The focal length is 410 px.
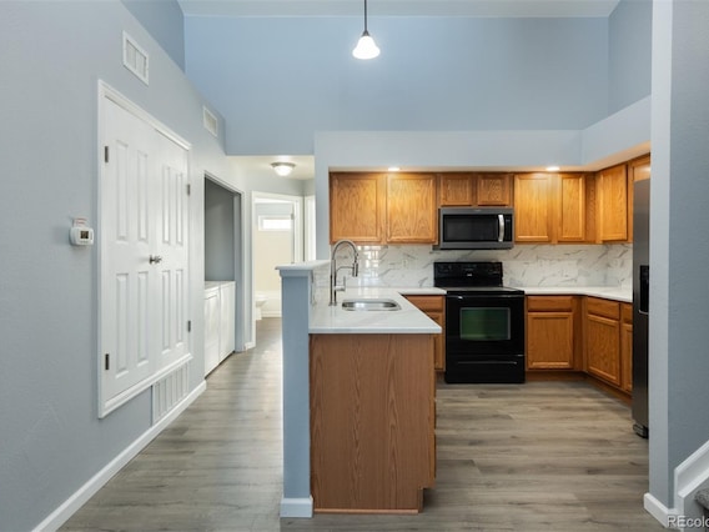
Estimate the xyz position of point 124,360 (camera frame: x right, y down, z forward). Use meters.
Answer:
(-1.32, 0.54, 2.32)

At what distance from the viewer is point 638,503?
1978 millimetres

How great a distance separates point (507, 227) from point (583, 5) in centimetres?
243

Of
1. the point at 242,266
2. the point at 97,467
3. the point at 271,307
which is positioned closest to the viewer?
the point at 97,467

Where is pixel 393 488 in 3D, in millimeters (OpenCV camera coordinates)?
(180, 1022, 1881)

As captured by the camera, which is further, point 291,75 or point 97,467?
point 291,75

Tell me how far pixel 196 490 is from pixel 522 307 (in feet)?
10.2

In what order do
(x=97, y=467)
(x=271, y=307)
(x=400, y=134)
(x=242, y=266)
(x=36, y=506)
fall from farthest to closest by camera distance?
(x=271, y=307) > (x=242, y=266) > (x=400, y=134) > (x=97, y=467) > (x=36, y=506)

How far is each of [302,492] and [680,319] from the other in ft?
6.16

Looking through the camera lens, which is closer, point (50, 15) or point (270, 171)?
point (50, 15)

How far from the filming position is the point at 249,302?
517 centimetres

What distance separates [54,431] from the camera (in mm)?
1770

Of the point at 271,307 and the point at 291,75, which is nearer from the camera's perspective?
the point at 291,75

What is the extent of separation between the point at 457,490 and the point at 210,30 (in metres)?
4.73

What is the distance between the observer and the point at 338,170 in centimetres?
416

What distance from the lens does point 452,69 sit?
444 centimetres

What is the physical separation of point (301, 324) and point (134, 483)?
1.31 m

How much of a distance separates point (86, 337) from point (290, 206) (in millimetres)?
6297

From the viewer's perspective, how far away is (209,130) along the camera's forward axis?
3.77m

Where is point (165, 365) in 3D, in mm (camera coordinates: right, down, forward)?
(-1324, 694, 2843)

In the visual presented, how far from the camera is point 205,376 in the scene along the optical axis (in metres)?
3.94

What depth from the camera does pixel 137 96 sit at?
8.12 ft

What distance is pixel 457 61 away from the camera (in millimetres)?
4443
